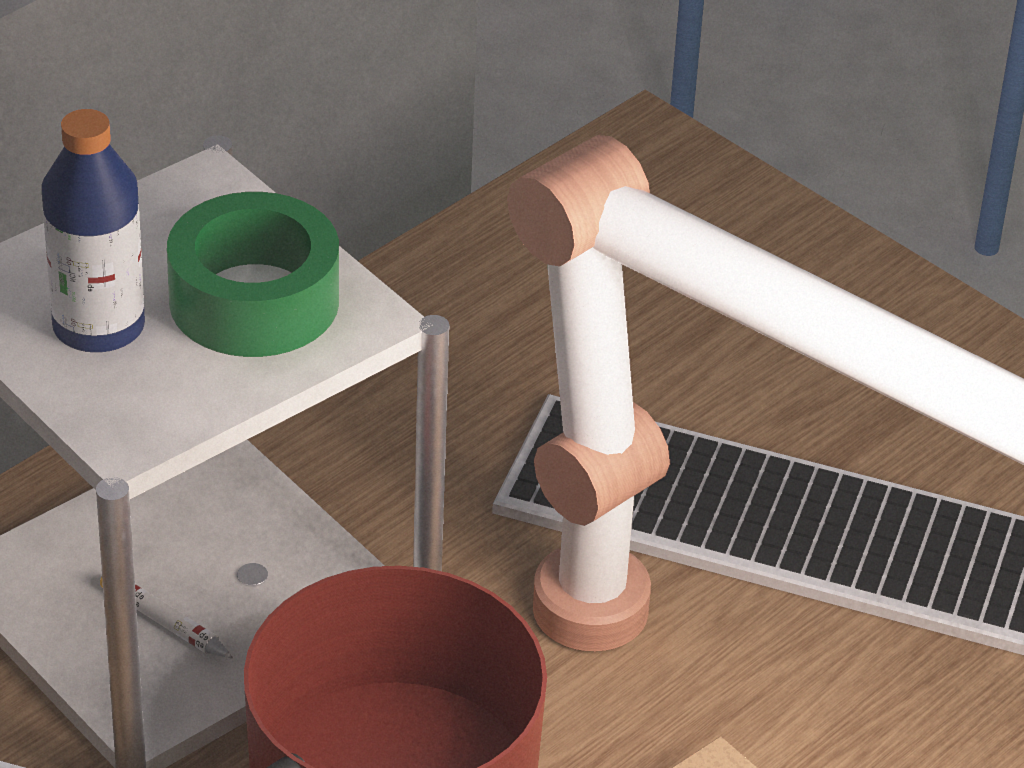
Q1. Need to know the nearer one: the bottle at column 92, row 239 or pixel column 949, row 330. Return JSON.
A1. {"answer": "bottle at column 92, row 239"}

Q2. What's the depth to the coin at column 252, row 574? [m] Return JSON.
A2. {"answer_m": 2.29}

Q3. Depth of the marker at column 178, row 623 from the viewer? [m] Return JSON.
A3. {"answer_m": 2.23}

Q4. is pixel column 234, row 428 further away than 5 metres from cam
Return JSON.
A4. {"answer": false}

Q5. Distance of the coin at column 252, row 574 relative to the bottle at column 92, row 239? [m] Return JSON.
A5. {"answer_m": 0.37}

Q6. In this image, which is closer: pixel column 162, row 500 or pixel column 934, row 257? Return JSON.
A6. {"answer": "pixel column 162, row 500"}

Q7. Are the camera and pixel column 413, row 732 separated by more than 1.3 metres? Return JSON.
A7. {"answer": true}

